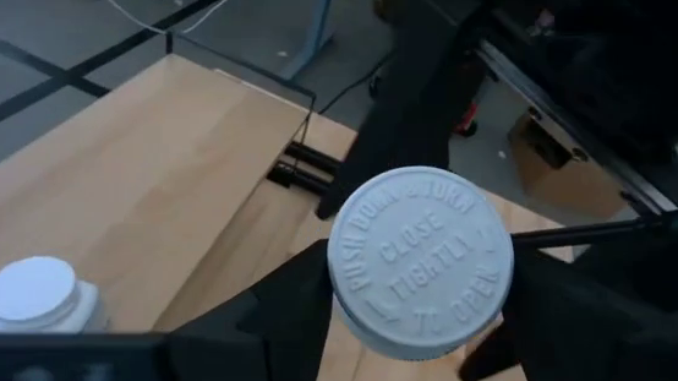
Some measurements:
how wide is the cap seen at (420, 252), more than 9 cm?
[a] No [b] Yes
a
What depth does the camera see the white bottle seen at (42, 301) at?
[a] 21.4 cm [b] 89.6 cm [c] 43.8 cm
a
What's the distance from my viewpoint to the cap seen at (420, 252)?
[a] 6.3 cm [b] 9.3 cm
b
